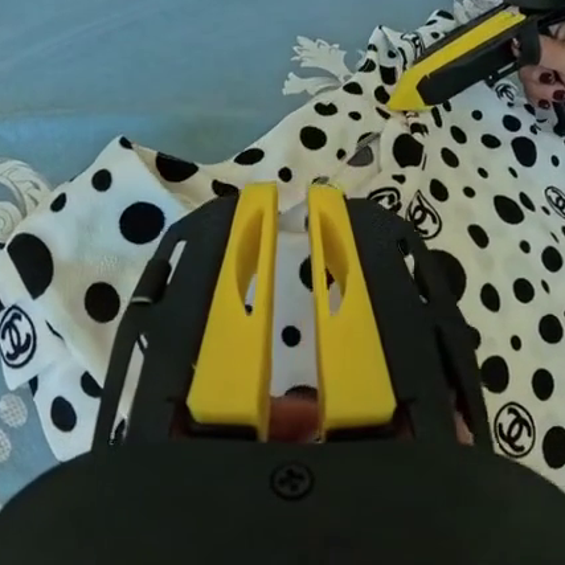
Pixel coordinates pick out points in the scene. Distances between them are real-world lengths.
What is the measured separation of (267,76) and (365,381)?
282mm

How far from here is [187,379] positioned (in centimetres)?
7.3

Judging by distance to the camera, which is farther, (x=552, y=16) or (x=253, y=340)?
(x=552, y=16)

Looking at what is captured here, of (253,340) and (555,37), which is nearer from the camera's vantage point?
(253,340)

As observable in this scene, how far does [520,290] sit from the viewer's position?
0.243m

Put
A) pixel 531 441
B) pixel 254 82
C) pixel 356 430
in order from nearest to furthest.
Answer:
pixel 356 430
pixel 531 441
pixel 254 82

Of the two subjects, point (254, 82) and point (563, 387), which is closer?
point (563, 387)

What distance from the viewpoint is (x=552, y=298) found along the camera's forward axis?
24.4 cm

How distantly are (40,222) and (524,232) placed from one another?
1.088ft

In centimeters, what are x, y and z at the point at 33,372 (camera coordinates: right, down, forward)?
(-12.7, 5.2, 16.9)

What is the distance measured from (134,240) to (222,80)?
0.175 meters

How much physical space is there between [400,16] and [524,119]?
198 mm

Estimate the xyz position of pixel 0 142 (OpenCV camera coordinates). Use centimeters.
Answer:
(-21.2, -9.2, 21.6)

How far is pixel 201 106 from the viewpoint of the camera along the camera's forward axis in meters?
0.256

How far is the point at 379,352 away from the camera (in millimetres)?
76

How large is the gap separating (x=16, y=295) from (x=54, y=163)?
111 millimetres

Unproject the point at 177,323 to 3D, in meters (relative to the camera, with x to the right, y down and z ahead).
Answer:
(-0.023, 0.010, 0.082)

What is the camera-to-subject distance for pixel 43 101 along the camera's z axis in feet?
0.765

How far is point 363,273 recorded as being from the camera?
9.1cm

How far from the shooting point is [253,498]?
2.09 inches

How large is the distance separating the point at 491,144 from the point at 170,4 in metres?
0.346

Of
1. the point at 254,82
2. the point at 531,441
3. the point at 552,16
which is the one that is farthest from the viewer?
the point at 254,82

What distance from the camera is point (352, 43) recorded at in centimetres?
31.6
